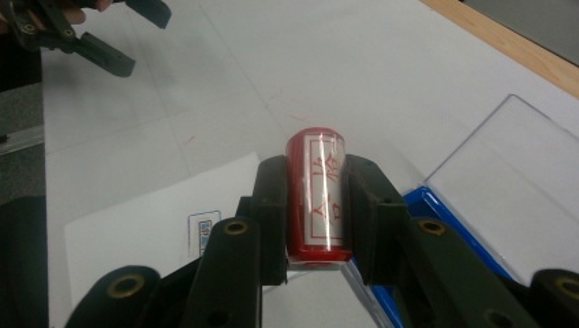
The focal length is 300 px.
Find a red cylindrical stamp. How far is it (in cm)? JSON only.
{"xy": [318, 248], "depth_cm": 8.3}
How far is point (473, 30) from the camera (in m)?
0.414
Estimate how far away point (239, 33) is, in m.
0.373
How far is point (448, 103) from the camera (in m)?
0.305
